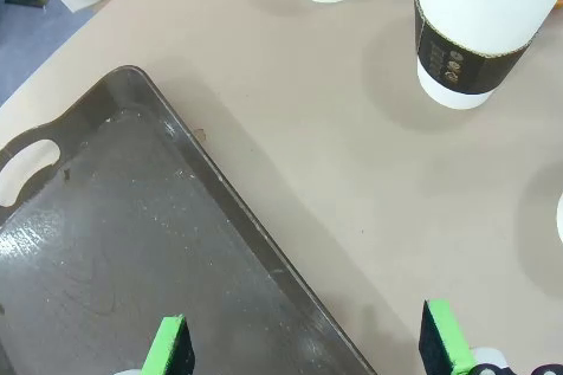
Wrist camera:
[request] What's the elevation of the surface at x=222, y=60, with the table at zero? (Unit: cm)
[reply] Its height is 0.0 cm.
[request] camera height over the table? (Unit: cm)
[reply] The camera is at 28.8 cm.
